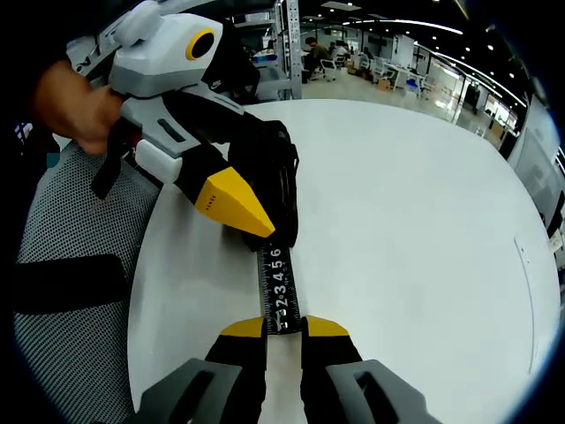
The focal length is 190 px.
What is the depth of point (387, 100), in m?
2.283
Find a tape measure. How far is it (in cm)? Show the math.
Pixel: (279, 299)
Edges: (260, 291), (294, 285)
Apparent span = sqrt((294 - 260)**2 + (291 - 285)**2) = 35 px
Physical span ~ 2.3 cm
Depth = focal length * physical span / apparent span = 190 * 2.3 / 35 = 12.5 cm
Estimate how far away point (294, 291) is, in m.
0.120
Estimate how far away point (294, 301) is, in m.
0.116
